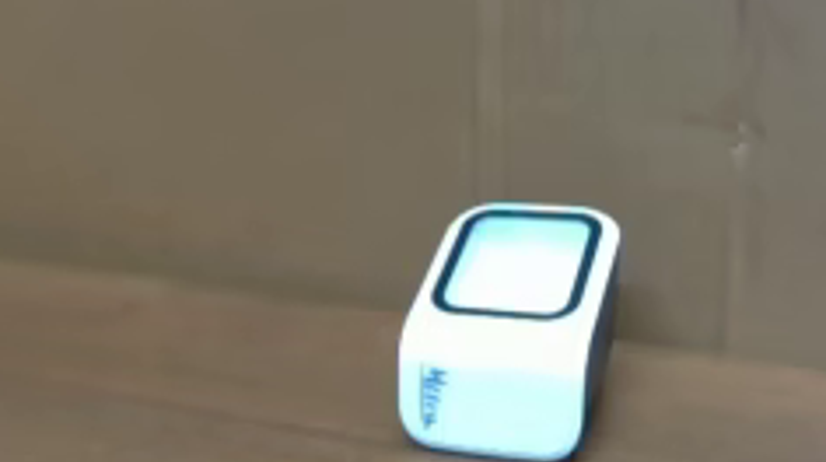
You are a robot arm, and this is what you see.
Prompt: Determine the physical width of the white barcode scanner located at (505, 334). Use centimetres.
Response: 9.3 centimetres.

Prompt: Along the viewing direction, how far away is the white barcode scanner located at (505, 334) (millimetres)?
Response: 522 millimetres.

